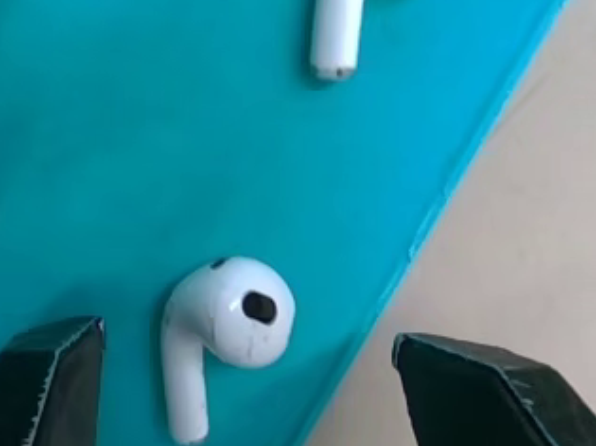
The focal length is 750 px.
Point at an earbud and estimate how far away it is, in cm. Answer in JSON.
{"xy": [233, 307], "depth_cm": 10.1}
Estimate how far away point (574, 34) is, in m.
0.112
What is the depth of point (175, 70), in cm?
9.9
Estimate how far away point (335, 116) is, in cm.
10.7
